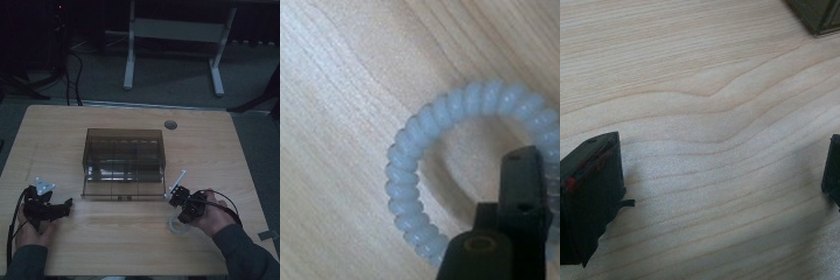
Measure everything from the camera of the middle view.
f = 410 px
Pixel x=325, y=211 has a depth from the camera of 0.143 meters.
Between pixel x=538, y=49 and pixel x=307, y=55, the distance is 0.072 meters.
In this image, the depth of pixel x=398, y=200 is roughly 0.104 meters.
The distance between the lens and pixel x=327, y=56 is 0.136 meters.
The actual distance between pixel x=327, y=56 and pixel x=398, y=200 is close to 0.057 meters.
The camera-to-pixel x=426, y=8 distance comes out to 0.129 meters.
